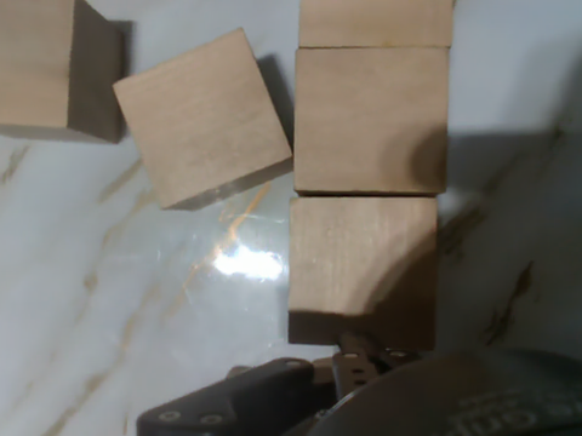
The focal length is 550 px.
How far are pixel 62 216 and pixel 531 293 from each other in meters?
0.24

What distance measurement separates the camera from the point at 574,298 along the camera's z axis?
0.27 m

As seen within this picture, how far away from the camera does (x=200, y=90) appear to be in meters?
0.23

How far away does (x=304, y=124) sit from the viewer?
0.22 m

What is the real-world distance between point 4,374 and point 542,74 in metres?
0.32

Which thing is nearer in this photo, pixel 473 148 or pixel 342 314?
pixel 342 314

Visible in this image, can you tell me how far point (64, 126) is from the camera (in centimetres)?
23.1

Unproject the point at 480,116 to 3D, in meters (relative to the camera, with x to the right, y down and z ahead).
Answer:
(0.093, -0.050, 0.276)

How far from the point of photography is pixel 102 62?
0.26m

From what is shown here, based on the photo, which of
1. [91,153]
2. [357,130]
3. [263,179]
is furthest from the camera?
[91,153]

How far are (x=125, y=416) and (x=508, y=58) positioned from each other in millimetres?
267

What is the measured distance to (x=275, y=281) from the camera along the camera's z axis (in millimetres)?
283

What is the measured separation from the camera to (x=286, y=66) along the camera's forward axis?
0.28 metres

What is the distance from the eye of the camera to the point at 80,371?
28.9cm

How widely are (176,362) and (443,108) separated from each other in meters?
0.18

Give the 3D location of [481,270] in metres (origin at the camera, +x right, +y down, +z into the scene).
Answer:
(0.094, 0.026, 0.276)

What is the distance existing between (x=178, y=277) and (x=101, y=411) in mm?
83

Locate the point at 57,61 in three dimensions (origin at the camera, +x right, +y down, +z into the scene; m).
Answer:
(-0.100, -0.067, 0.231)

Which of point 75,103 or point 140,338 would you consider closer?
point 75,103

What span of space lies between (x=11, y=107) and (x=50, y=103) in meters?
0.02

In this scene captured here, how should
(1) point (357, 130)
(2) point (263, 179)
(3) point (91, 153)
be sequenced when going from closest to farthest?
(1) point (357, 130)
(2) point (263, 179)
(3) point (91, 153)

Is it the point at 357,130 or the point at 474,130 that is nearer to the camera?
the point at 357,130

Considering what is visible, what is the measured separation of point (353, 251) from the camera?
223 mm
